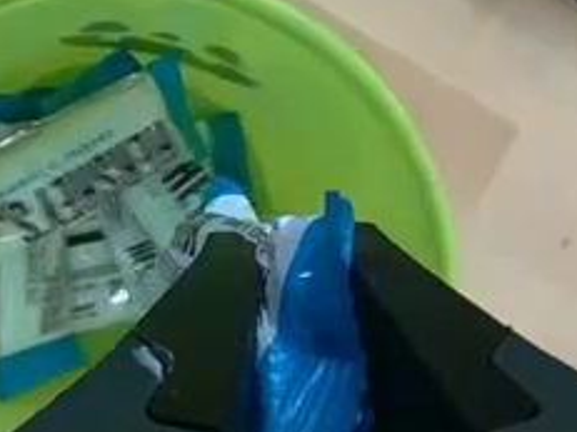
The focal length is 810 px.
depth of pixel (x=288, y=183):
0.258 m
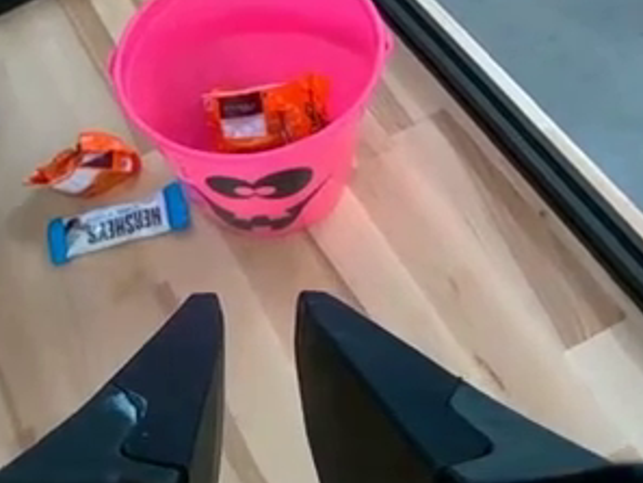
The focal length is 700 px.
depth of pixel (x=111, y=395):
0.070 m
